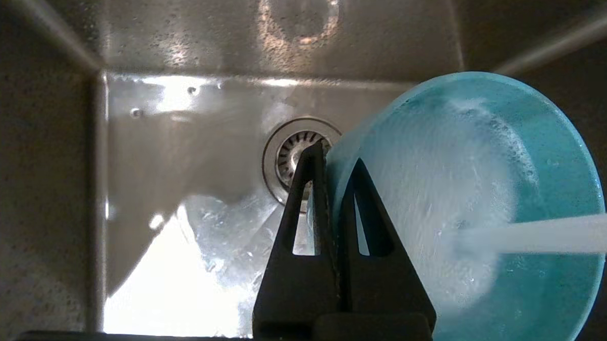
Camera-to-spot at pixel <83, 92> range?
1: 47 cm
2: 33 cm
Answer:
2
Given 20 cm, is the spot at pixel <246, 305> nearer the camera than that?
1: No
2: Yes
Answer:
1
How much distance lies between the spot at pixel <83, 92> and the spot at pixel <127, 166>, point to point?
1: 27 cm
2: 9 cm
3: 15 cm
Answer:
2
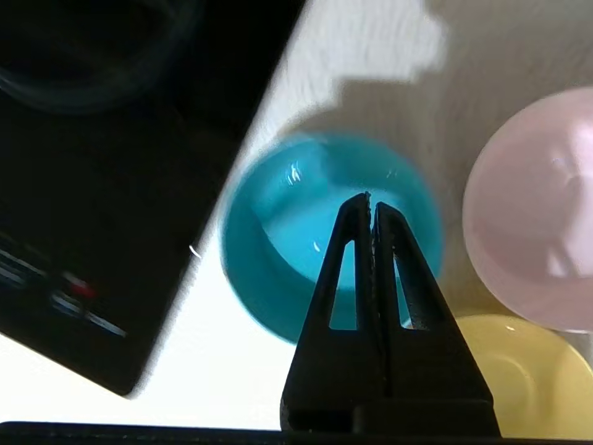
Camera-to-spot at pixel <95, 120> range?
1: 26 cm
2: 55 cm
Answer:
1
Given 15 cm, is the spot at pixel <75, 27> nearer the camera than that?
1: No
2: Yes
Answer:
1
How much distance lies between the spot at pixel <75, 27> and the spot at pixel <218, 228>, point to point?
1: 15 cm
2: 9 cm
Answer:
1
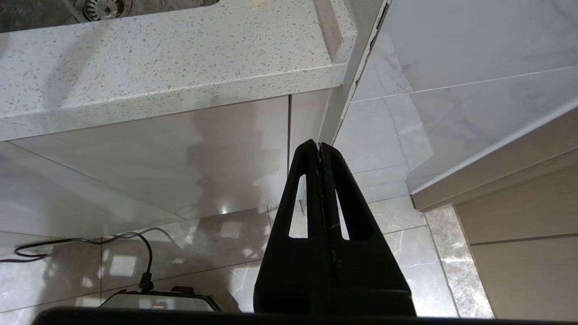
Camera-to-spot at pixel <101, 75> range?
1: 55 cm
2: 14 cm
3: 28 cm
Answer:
3
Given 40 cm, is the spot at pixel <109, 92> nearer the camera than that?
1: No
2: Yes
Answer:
2
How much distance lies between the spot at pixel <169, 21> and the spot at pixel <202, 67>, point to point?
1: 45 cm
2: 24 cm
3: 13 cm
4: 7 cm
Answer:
4
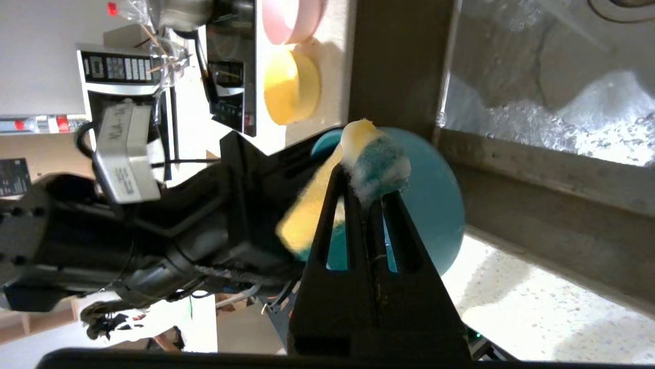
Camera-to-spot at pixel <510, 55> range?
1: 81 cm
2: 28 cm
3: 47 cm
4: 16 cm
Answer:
3
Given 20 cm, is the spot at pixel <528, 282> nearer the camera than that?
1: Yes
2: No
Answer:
2
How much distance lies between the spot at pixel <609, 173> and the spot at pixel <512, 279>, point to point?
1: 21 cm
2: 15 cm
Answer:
1
